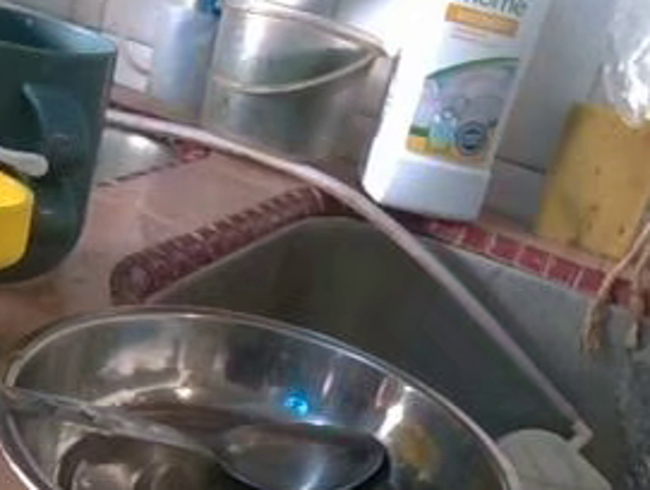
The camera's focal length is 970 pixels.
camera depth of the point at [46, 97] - 32.5cm.
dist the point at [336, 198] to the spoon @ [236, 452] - 36.3cm.
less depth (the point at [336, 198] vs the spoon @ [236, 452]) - The spoon @ [236, 452].
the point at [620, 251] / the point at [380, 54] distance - 20.8cm.
